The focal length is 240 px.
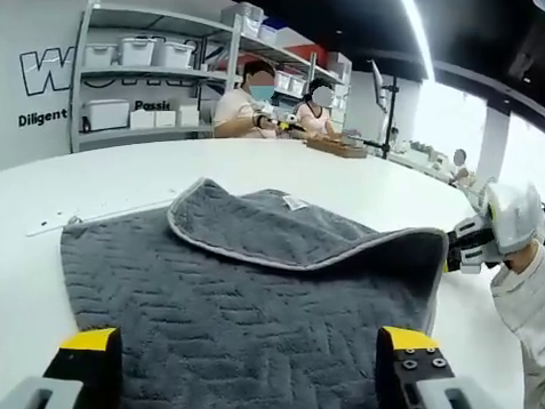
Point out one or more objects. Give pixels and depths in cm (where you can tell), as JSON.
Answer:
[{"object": "grey towel", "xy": [253, 296], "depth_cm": 18.9}, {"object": "white sleeve", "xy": [534, 306]}]

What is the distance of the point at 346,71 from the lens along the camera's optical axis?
4494 mm

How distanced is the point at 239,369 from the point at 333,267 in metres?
0.149

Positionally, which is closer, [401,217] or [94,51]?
[401,217]

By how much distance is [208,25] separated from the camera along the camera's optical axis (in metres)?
1.898

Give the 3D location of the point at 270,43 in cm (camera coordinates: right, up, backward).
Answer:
(2.7, 201.0, -254.5)

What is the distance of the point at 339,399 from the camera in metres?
0.110

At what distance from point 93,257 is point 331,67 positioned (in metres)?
5.404

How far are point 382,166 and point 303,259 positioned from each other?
1.156m

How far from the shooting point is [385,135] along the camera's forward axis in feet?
6.386

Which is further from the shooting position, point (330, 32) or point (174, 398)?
point (330, 32)

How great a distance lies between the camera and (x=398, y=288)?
0.725 feet

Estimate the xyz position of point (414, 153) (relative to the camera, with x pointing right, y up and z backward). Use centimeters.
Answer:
(194.8, 72.6, -286.0)

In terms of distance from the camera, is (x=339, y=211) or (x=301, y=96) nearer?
(x=339, y=211)

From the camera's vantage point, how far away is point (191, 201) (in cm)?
27.1

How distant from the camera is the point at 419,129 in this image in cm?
464.5

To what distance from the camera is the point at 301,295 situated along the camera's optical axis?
7.85 inches

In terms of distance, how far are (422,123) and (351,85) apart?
1.929m
